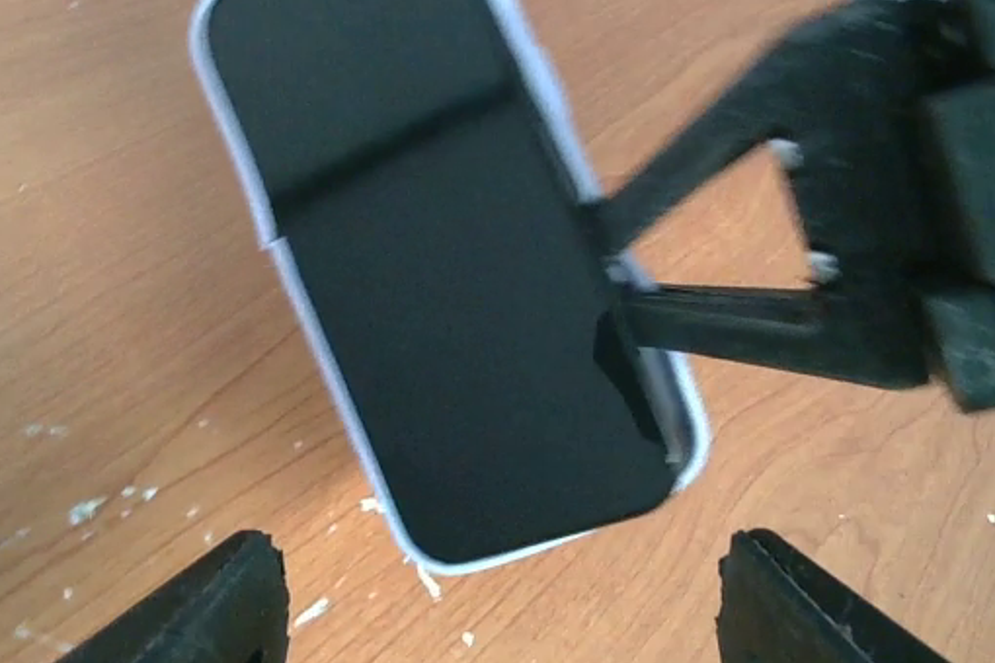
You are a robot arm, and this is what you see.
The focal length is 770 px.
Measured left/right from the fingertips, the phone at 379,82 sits 3 centimeters to the left.
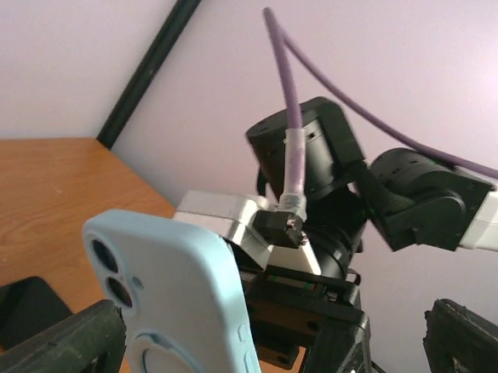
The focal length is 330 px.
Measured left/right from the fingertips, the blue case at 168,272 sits 3 centimeters to the left.
